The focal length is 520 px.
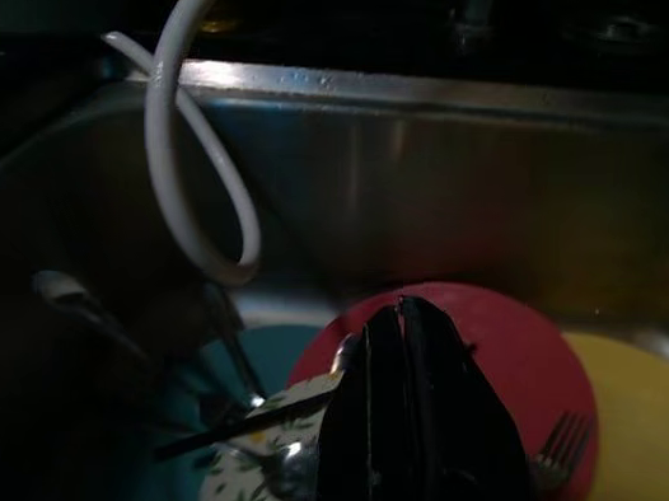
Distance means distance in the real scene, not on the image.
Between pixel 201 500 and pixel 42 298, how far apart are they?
0.483 feet

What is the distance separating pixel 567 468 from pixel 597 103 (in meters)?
0.234

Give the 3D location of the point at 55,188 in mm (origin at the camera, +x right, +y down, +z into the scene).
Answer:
(-161, -36, 301)

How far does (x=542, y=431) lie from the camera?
311 millimetres

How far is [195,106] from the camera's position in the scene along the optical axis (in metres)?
0.337

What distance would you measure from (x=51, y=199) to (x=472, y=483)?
11.84 inches

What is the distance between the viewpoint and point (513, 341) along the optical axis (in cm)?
36.4

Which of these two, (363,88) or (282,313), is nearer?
(363,88)

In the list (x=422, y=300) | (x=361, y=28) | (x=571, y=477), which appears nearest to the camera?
(x=422, y=300)

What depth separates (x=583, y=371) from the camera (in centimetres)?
32.8

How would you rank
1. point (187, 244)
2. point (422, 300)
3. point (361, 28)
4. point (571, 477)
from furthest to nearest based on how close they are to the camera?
point (361, 28) > point (571, 477) > point (187, 244) > point (422, 300)

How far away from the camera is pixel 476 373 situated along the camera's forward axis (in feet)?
0.265

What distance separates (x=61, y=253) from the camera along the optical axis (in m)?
0.309

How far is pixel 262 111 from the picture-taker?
34.6 centimetres

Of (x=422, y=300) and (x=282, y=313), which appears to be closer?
(x=422, y=300)

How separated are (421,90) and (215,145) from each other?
14.2cm

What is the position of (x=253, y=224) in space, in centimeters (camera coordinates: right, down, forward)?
(-4.9, -1.6, 31.1)

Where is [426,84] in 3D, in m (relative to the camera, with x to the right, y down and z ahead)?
(0.062, -0.113, 0.341)

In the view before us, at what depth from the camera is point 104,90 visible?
345 mm

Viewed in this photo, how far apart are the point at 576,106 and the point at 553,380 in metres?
0.185

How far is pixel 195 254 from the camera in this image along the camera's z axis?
222 mm

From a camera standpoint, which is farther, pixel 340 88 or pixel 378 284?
pixel 378 284

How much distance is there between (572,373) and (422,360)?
0.294 meters
